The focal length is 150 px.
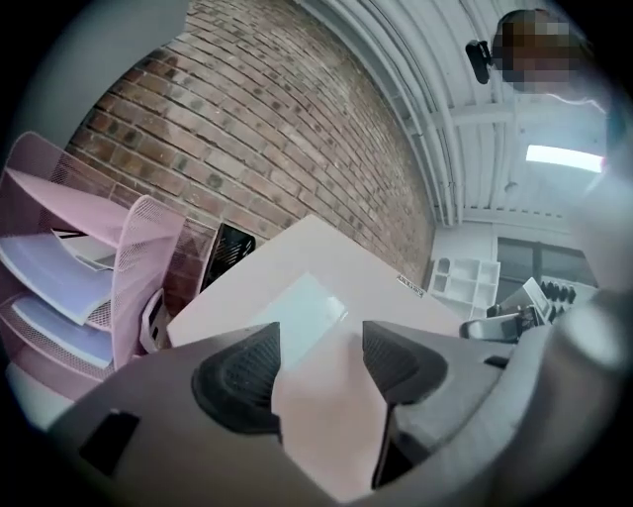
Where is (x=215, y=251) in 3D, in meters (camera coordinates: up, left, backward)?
(-0.003, 0.201, -0.257)

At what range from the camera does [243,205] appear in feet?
1.314

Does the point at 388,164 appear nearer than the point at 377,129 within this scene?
No

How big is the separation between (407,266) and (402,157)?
1055mm

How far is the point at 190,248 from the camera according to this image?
0.321 m

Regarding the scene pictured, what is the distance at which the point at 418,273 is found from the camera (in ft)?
5.926

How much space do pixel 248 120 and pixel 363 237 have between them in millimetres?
727

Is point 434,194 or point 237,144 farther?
point 434,194

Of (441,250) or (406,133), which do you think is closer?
(406,133)

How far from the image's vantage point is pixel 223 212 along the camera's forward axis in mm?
366

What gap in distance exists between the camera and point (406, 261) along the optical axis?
134.2 centimetres

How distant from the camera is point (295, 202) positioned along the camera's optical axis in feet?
1.667

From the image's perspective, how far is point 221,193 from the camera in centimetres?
35.4

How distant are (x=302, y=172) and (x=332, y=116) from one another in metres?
0.363

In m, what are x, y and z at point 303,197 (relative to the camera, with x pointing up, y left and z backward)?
(0.190, 0.056, -0.526)

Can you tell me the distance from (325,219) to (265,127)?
0.404 metres

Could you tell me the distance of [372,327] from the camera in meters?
0.080

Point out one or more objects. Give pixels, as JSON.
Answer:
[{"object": "white label", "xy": [297, 313]}]
